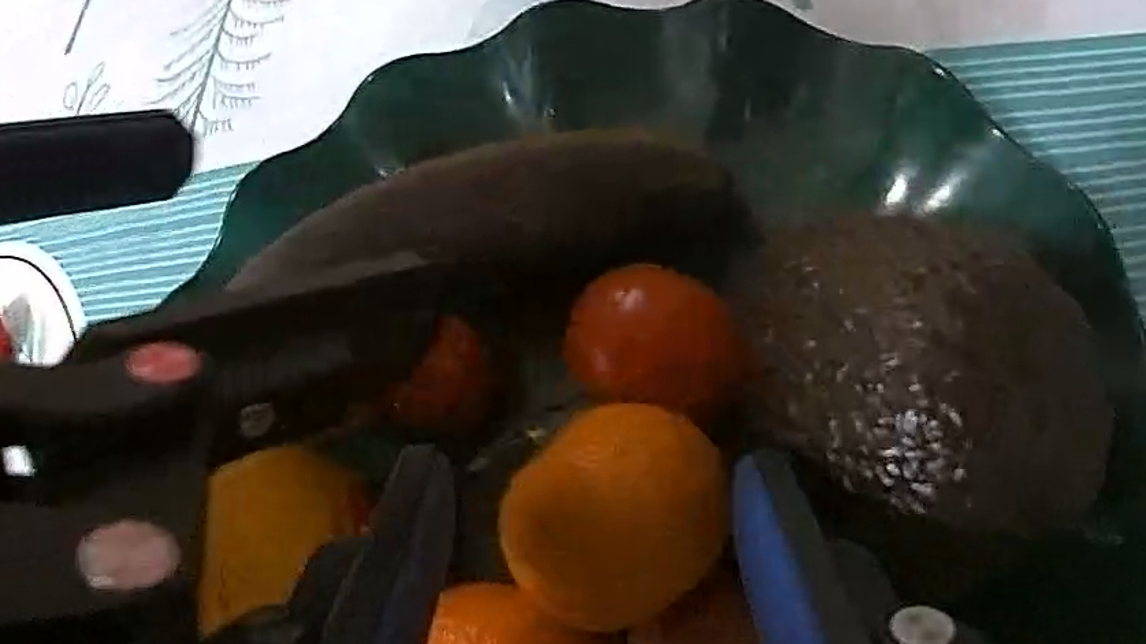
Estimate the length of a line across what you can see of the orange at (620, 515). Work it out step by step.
Actual span ≈ 3.8 cm
Endpoints: (534, 602), (703, 433)
Apparent span = √((703 - 534)² + (602 - 433)²) = 239 px
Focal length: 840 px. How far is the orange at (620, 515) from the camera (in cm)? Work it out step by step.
Depth = focal length · actual span / apparent span = 840 · 3.8 / 239 = 13.4 cm
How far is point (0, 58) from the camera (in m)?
0.356
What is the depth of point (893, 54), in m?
0.167
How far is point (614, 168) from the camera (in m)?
0.173
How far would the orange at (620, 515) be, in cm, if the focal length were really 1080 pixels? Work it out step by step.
Depth = focal length · actual span / apparent span = 1080 · 3.8 / 239 = 17.2 cm
